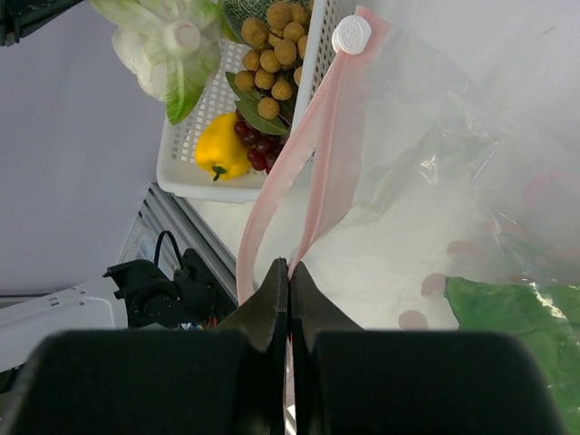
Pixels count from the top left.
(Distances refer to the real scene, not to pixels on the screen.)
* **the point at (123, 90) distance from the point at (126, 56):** 28 centimetres
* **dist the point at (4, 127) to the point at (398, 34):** 57 centimetres
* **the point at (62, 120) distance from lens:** 57 centimetres
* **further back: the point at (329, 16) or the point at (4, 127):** the point at (4, 127)
